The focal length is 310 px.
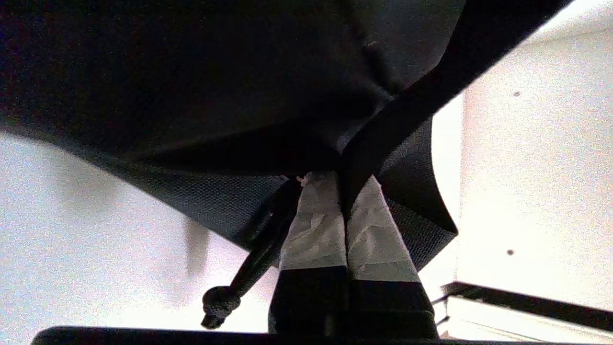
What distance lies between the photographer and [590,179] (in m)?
0.52

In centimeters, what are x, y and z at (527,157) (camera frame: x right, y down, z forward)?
(41.5, -3.7, 58.3)

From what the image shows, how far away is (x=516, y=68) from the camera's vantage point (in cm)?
61.3

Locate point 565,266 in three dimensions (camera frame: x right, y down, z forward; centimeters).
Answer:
(43.2, 15.0, 51.6)

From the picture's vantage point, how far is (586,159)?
532 millimetres

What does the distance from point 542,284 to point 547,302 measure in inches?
1.30

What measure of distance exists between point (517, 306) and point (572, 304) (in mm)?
77

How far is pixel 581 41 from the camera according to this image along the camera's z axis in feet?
1.82

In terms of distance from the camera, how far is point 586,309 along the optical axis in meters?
0.50

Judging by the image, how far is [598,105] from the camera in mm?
534

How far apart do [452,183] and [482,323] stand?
0.25 meters

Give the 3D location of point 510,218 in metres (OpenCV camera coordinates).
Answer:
(0.378, 0.076, 0.575)

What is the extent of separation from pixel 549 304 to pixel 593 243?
0.12m

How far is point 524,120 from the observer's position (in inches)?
23.53

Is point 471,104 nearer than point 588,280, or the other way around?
point 588,280

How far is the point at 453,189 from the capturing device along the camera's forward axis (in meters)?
0.61

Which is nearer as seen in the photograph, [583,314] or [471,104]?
[583,314]

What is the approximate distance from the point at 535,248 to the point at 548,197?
9.4 cm

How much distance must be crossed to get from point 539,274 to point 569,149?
0.746 feet

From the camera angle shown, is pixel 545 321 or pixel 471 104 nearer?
pixel 545 321

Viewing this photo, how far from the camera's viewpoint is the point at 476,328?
1.785 feet
